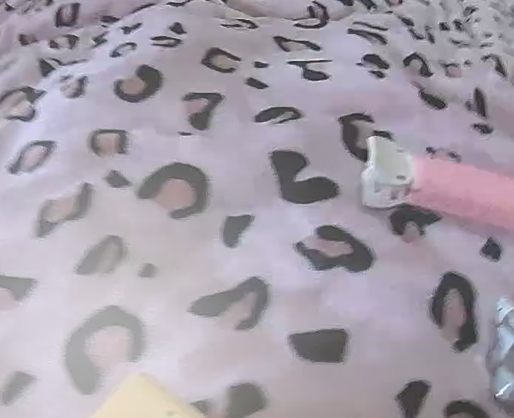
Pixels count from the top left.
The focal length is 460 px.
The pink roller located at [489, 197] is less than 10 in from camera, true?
yes
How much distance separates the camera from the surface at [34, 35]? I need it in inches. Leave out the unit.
16.2
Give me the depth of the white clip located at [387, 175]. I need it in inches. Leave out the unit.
8.5
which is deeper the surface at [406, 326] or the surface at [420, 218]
surface at [420, 218]
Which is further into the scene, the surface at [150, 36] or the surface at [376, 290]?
surface at [150, 36]
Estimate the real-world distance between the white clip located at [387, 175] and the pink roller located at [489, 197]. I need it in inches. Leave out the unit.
2.2
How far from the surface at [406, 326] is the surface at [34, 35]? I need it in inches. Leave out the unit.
16.9
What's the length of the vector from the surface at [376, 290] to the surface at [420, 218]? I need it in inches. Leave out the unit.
2.3
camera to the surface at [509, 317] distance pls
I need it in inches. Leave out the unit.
7.0
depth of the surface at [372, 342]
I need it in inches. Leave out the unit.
6.6
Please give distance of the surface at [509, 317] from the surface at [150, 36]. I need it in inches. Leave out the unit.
11.6
